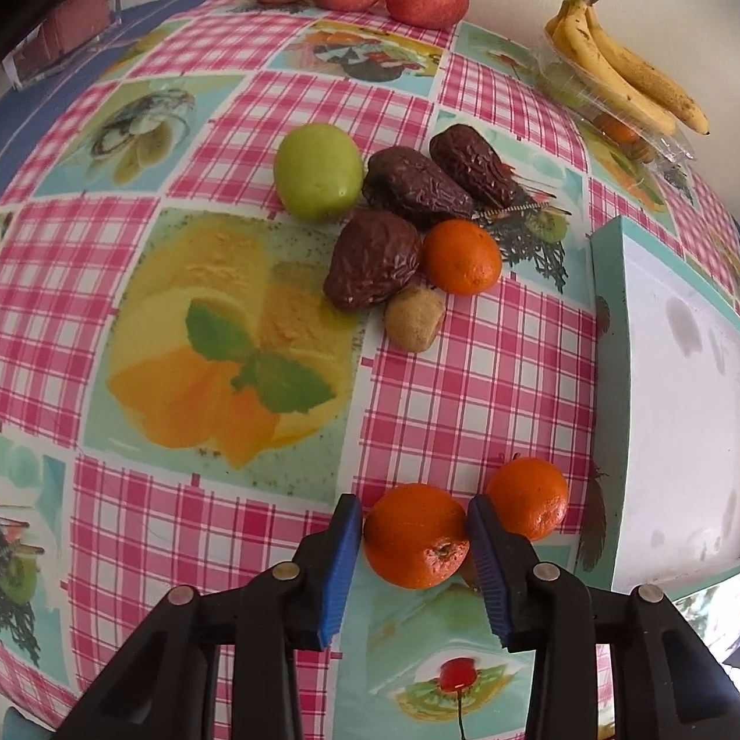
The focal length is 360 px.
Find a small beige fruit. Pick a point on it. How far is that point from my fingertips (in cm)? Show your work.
Where the fingertips would meet: at (408, 503), depth ≈ 13.1 cm
Small beige fruit: at (415, 318), depth ≈ 12.8 cm
Forward = object depth − fingertip depth = 12.8 − 13.1 = -0.3 cm
Right of the fingertips ≈ 0.3 cm
Down from the fingertips ≈ -6.8 cm
Distance = √(forward² + right² + down²) = √((-0.3)² + 0.3² + (-6.8)²) = 6.8 cm
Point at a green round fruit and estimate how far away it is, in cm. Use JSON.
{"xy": [319, 172], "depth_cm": 11.2}
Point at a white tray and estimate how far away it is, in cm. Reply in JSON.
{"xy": [689, 408], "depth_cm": 20.4}
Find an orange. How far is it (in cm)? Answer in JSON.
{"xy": [418, 542], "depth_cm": 10.5}
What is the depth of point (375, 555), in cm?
11.0
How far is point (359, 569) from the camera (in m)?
0.129
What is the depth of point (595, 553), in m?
0.146
